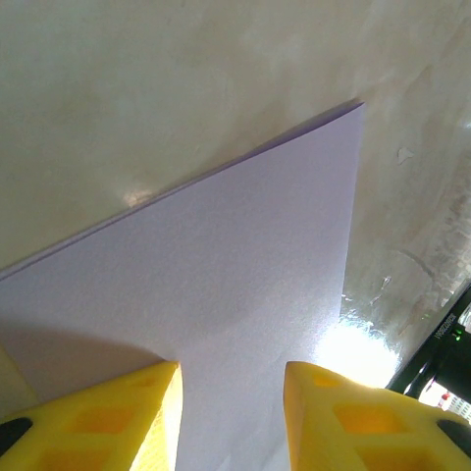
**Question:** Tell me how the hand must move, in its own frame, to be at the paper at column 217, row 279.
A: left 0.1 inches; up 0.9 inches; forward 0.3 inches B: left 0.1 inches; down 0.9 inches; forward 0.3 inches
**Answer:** A

